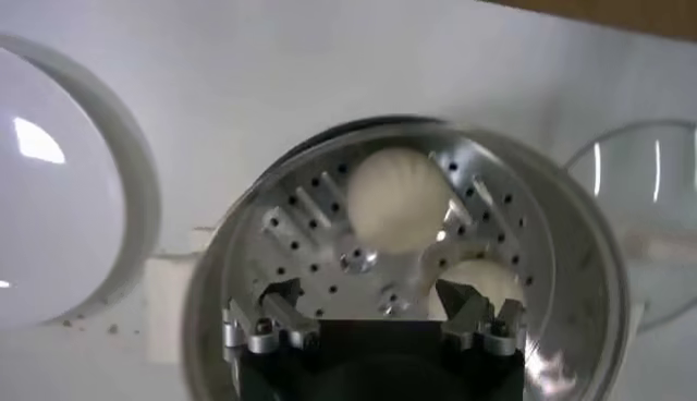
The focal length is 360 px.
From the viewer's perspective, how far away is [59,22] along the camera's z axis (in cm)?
36.2

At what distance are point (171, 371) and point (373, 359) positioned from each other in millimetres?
454

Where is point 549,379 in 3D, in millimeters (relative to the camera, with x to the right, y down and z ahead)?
(164, 148, 294)

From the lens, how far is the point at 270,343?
14.2 cm

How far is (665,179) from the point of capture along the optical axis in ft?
1.47

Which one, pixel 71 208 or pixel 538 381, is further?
pixel 71 208

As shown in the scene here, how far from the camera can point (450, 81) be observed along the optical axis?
40.4 centimetres

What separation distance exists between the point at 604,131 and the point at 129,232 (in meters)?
0.58

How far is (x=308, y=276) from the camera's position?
0.30 metres

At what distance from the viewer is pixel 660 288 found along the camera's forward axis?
484 millimetres

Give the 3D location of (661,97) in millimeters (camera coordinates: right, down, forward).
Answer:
(371, -125, 424)

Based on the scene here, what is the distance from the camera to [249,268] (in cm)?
29.1

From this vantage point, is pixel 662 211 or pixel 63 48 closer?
pixel 63 48

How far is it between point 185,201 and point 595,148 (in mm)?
498

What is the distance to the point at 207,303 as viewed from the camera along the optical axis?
255 millimetres

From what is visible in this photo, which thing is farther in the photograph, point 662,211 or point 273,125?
point 662,211

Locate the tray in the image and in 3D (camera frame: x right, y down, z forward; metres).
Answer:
(306,235), at (-0.037, 0.027, 0.287)
